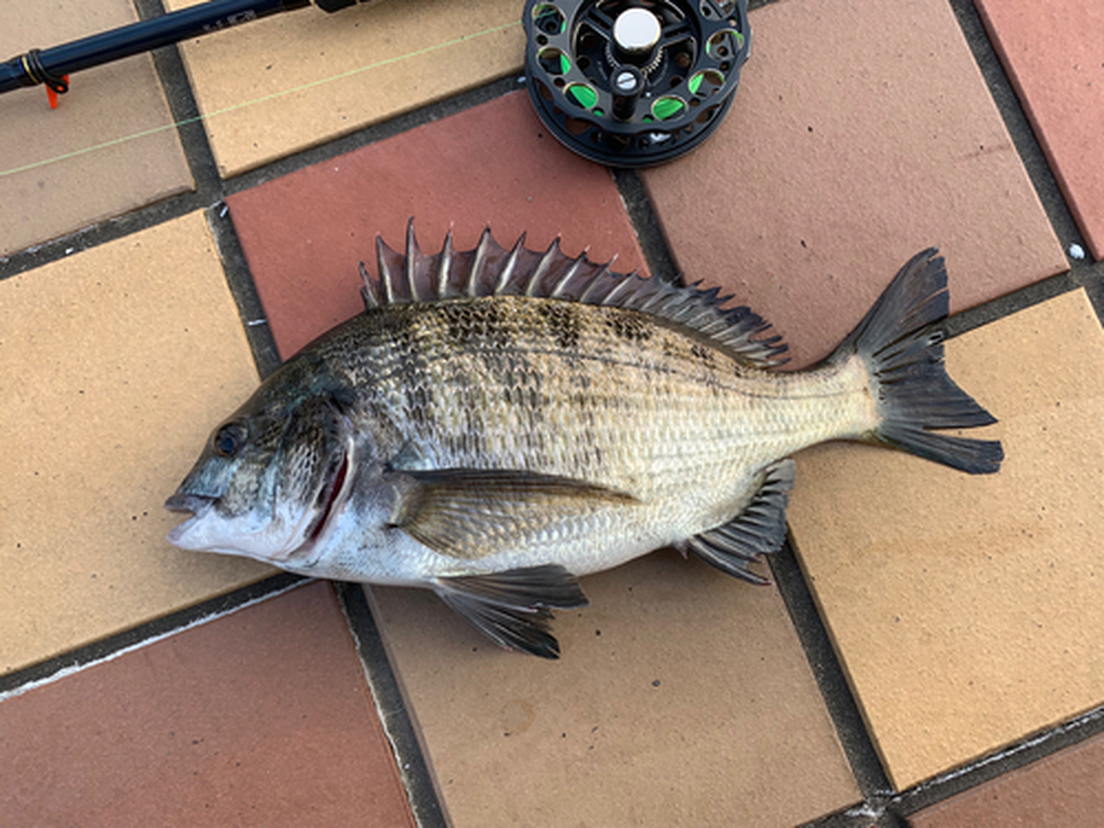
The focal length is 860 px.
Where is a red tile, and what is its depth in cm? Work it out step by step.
Pixel: (431, 190)
Edges: (246, 252), (603, 168)
Apparent size = sqrt((603 - 246)**2 + (252 - 168)**2) = 367 px
Real size ~ 16.5 cm
Distance = focal length * real size / apparent size = 860 * 16.5 / 367 = 38.7 cm
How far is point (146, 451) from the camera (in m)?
0.374
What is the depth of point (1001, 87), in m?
0.396
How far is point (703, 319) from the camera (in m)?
0.358
